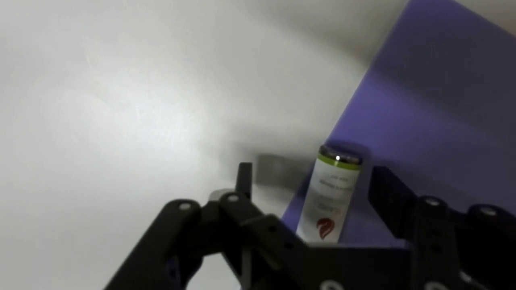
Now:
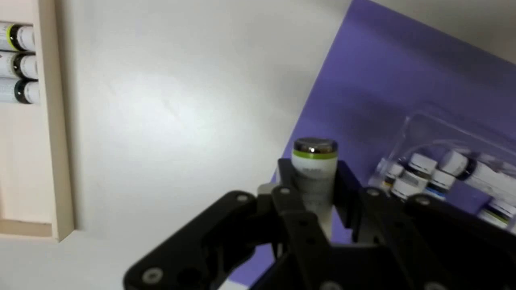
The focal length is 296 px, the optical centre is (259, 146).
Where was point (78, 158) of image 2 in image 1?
out of view
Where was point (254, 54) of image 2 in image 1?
[232, 73]
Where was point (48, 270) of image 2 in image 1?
out of view
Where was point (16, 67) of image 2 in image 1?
out of view
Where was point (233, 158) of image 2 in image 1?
hidden
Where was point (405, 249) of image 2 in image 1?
on the gripper
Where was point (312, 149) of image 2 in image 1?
moved
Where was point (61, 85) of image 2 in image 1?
out of view
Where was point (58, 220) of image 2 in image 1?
out of view
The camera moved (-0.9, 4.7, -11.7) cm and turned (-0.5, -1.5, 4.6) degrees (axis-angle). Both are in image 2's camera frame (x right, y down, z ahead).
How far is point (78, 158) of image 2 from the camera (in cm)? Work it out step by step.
Match in image 1: out of view, so can't triangulate
Depth by eye ≈ 31.8 cm
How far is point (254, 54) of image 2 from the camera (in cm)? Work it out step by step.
Match in image 1: (232, 73)
Lens distortion: small
Without the rotation = (232, 73) rotated by (0.5, 1.5, -4.6) degrees = (234, 73)
Disparity in x = 234 - 254 = -20 px
Pixels from centre = 234 - 259 = -25 px
Depth = (focal length · move right - pixels from centre · move ahead) / disparity = (296 · (-0.9) - (-25) · (-11.7)) / (-20) = (-266.4 - 292.5) / (-20) = -558.9 / (-20) = 27.9 cm
